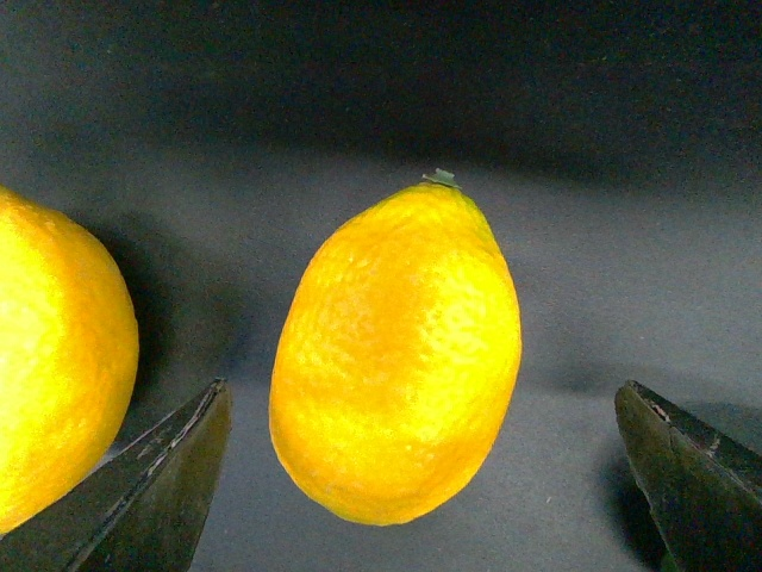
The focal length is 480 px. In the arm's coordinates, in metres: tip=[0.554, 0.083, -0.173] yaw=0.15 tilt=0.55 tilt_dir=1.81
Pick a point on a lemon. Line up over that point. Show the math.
Lemon: pixel (395, 359)
Where the gripper would land: (418, 397)
Error right in the image: about -0.005 m
Error up in the image: about 0.010 m
Image right, in the arm's axes = (cos(yaw), sin(yaw)) = (cos(0.15), sin(0.15)) = (0.989, 0.149)
Image up, in the arm's axes = (-sin(yaw), cos(yaw)) = (-0.149, 0.989)
Move = error right * image right + error up * image up = -0.005 * (0.989, 0.149) + 0.010 * (-0.149, 0.989) = (-0.006, 0.009) m
Goal = tip + move = (0.554, 0.083) + (-0.006, 0.009) = (0.548, 0.092) m
Length of the move = sqrt((-0.006)^2 + 0.009^2) = 0.011 m
Lined up before moving (within 0.02 m)? 0.011 < 0.02, so yes
